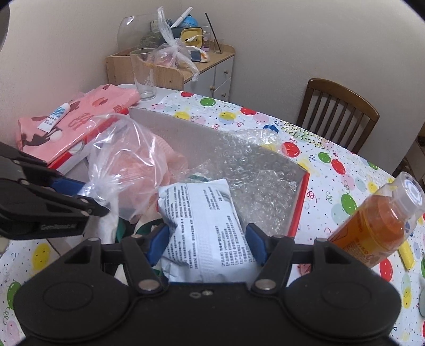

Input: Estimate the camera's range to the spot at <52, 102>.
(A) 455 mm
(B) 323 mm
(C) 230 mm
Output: A
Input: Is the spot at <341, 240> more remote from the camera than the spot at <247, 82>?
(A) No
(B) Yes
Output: A
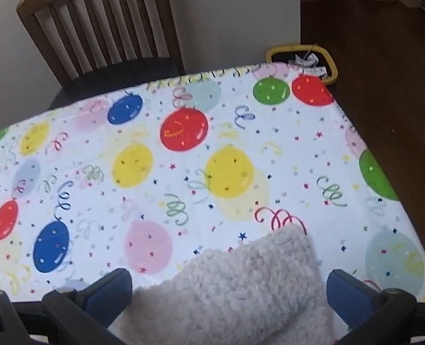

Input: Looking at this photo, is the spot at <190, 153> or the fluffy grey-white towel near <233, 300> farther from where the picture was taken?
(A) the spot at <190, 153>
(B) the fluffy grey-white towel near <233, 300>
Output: A
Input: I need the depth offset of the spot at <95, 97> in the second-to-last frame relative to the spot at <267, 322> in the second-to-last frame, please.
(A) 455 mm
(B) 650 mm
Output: A
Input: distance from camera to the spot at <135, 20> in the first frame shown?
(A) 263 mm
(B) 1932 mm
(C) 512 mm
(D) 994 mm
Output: C
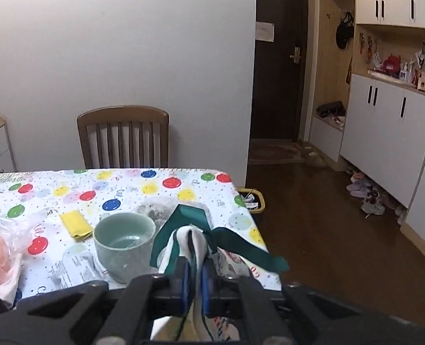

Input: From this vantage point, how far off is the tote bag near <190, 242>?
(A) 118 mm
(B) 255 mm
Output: A
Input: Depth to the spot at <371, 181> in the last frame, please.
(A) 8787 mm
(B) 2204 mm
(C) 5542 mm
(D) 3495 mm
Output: B
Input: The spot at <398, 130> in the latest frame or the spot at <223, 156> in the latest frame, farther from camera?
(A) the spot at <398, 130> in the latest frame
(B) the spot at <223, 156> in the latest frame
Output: A
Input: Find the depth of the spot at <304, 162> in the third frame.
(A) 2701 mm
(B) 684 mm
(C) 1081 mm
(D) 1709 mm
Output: A
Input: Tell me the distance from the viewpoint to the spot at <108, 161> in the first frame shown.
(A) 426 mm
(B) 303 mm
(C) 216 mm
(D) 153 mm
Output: C
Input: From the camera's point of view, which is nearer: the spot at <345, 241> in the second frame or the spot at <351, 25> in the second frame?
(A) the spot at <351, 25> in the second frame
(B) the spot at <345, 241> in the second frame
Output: B
